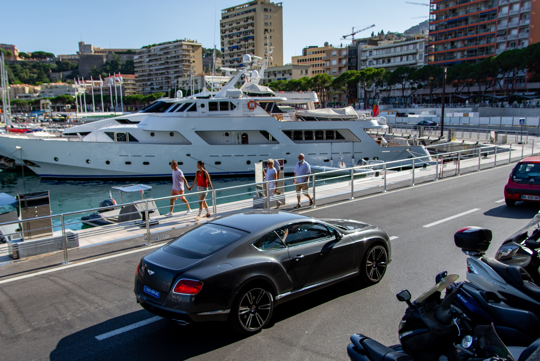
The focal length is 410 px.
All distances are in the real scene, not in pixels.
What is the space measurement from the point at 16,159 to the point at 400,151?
1025 inches

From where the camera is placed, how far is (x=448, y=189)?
49.5 feet

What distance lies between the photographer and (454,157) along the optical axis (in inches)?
777

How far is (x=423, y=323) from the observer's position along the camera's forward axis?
2.92m

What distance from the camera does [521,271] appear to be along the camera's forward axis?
4.59 m

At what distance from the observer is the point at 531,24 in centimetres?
8073

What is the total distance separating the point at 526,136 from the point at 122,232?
36373 millimetres

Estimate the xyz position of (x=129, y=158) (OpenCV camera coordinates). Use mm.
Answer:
(-8793, -1352, 25771)

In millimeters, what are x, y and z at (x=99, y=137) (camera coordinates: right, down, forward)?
(-10689, -2684, 25799)

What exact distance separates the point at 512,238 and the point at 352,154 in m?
23.8

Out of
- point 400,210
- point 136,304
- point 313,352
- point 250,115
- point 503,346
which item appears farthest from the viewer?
point 250,115

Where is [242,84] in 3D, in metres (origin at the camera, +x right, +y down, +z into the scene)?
(-2.09, -7.27, 31.63)

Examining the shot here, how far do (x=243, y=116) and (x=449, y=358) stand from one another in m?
24.6

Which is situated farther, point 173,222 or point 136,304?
point 173,222

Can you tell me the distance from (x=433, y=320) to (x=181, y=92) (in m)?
30.9

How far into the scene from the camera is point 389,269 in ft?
23.6

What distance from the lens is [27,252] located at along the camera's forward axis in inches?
324

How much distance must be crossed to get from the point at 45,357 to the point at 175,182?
845 cm

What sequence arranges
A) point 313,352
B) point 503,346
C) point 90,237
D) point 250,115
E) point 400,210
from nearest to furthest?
point 503,346, point 313,352, point 90,237, point 400,210, point 250,115

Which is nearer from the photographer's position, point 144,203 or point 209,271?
point 209,271

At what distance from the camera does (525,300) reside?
4.41 m

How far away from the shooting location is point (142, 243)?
9.20 metres

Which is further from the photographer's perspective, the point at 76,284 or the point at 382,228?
the point at 382,228
